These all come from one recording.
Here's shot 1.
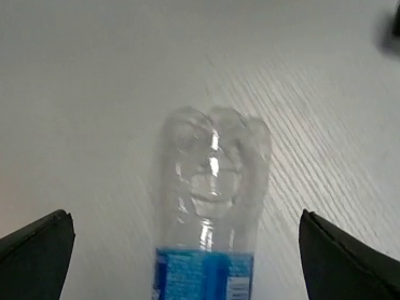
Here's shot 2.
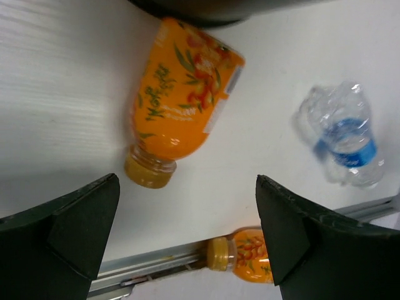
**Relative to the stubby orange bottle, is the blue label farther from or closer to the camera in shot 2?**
farther

